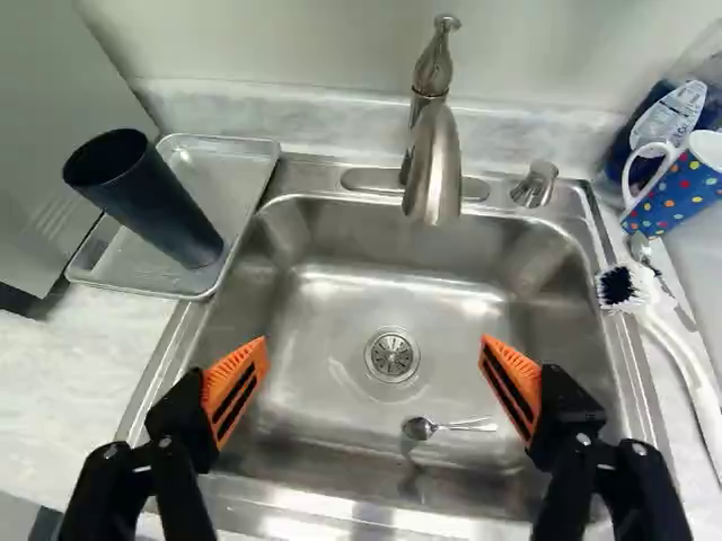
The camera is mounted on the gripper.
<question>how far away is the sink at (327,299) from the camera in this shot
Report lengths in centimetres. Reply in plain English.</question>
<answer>In this image, the depth of the sink at (327,299) is roughly 60.5 cm.</answer>
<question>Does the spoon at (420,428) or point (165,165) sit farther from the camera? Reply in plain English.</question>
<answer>Measured from the camera, the farther of the spoon at (420,428) and point (165,165) is the spoon at (420,428).</answer>
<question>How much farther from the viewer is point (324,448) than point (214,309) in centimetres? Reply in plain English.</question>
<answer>Behind point (214,309), at a greater camera distance, sits point (324,448), by 6.9 cm.</answer>
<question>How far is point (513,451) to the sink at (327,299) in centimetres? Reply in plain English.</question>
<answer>A straight line from point (513,451) to the sink at (327,299) would be 44.7 cm long.</answer>
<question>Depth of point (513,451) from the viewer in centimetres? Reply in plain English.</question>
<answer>Point (513,451) is at a depth of 45.3 cm.</answer>
